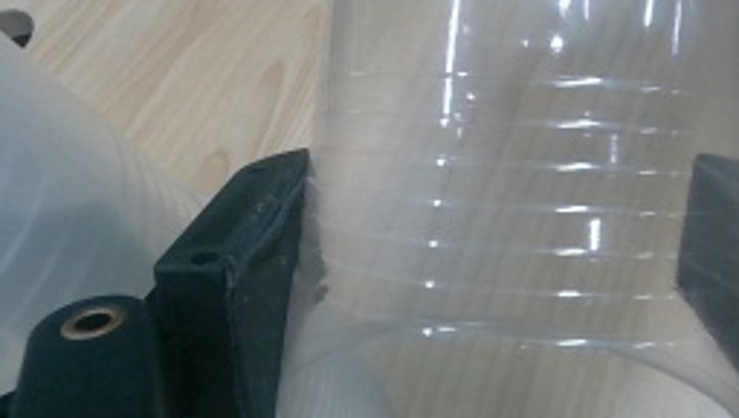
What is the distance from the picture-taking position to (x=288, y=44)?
292 mm

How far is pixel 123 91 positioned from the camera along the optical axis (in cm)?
30.1

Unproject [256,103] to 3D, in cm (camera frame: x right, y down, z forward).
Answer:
(-4.8, -4.6, 27.7)

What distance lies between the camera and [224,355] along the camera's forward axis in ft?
0.251

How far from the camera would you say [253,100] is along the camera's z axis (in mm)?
279

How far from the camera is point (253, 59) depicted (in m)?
0.292

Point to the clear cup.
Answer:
(540, 120)

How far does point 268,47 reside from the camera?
0.964 feet

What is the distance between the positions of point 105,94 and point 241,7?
7.5cm

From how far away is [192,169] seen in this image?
0.871ft

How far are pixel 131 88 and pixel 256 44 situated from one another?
60 millimetres

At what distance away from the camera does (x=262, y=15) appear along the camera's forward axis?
307 mm

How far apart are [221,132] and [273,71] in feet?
0.121

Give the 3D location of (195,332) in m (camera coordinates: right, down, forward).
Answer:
(-0.020, 0.014, 0.076)

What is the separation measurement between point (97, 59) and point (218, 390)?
281 mm
